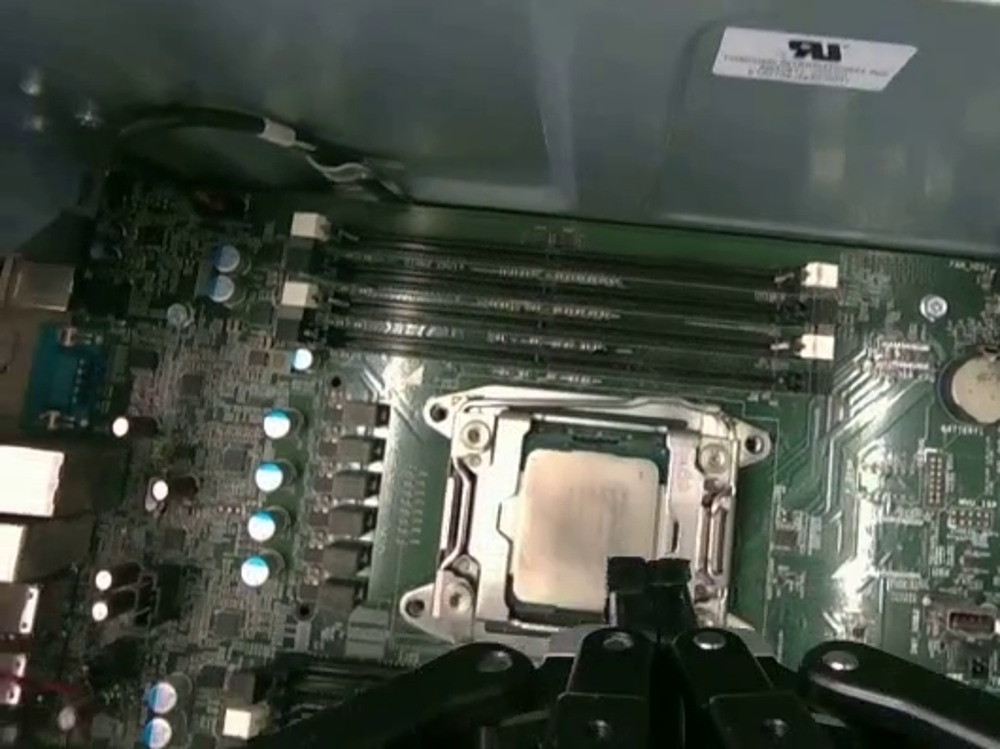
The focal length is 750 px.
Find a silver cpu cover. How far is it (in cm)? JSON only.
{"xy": [538, 517], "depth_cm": 21.1}
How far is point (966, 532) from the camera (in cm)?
22.0
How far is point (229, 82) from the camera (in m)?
0.161
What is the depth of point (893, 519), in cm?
22.0
